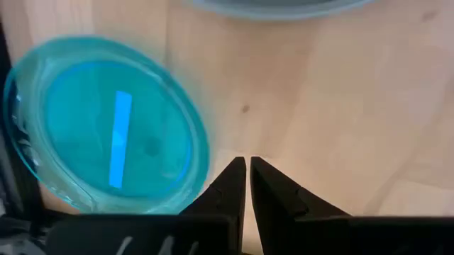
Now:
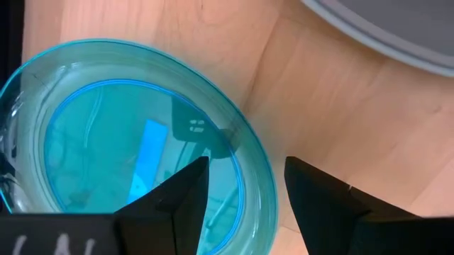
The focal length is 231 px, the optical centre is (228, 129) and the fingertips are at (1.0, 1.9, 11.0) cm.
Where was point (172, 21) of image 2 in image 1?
[103, 14]
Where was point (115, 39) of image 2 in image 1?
[69, 34]
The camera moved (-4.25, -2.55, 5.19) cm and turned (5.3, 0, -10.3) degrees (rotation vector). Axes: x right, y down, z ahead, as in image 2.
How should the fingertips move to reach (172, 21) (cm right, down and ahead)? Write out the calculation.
In image 1: (103, 14)
Lens distortion: small
Corrected for the turn = (103, 14) rotated by (-5.3, 0, 10.3) degrees = (128, 20)
Shift in x = 128 - 172 = -44 px
Pixels from centre = 128 - 228 = -100 px
Depth = (focal length * move right - pixels from centre * move ahead) / shift = (231 * (-4.25) - (-100) * 5.19) / (-44) = (-981.75 - (-519)) / (-44) = -462.75 / (-44) = 10.5 cm
Right of the camera = (x - centre x) * depth / focal length = (172 - 228) * 10.5 / 231 = -2.5 cm
Down from the camera = (y - centre y) * depth / focal length = (21 - 129) * 10.5 / 231 = -4.9 cm
From the fingertips = (right, down, depth) - fingertips = (-2.5, -4.9, 10.5) - (1.0, 1.9, 11.0) = (-3.5, -6.8, -0.5) cm
Would the fingertips close on that exact spot? no
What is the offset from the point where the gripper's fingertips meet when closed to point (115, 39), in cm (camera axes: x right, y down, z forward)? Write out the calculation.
In image 1: (69, 34)
Lens distortion: small, but the point shifts too little to triangulate reliably
Depth: about 10.7 cm
Right of the camera = (x - centre x) * depth / focal length = (115 - 228) * 10.7 / 231 = -5.2 cm
Down from the camera = (y - centre y) * depth / focal length = (39 - 129) * 10.7 / 231 = -4.2 cm
From the fingertips = (right, down, depth) - fingertips = (-5.2, -4.2, 10.7) - (1.0, 1.9, 11.0) = (-6.2, -6.1, -0.3) cm
Would the fingertips close on that exact spot? no
